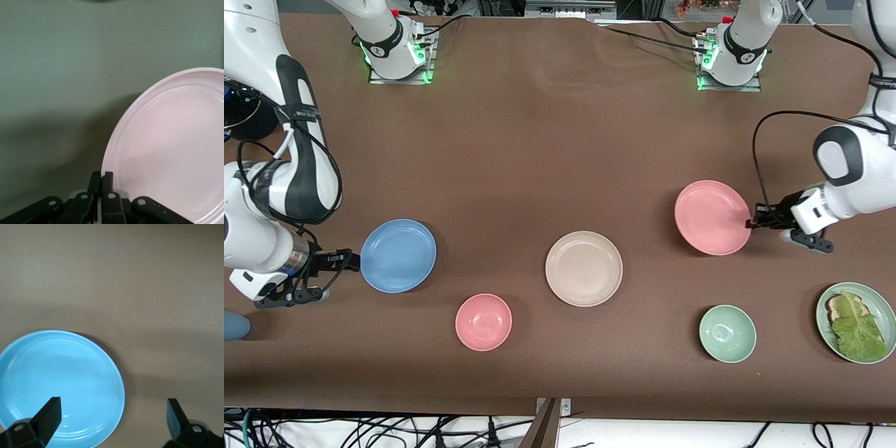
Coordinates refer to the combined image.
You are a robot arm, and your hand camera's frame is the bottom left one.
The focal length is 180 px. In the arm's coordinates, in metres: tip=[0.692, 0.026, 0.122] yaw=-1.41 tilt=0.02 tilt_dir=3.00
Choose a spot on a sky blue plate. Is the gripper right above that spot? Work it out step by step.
Sky blue plate: pixel (57, 385)
Spot straight below the gripper: (120, 364)
Gap right in the image: about -0.099 m
Gap up in the image: about -0.031 m
Image right, in the arm's axes = (cos(yaw), sin(yaw)) = (cos(-1.41), sin(-1.41)) = (0.160, -0.987)
Image up, in the arm's axes = (-sin(yaw), cos(yaw)) = (0.987, 0.160)
Move = gap right * image right + gap up * image up = -0.099 * (0.160, -0.987) + (-0.031) * (0.987, 0.160) = (-0.046, 0.093) m
Target = tip + move = (0.692, 0.026) + (-0.046, 0.093) = (0.646, 0.119) m
Distance to move = sqrt((-0.046)^2 + 0.093^2) = 0.104 m
Lined up (within 0.02 m)? 0.104 >= 0.02, so no
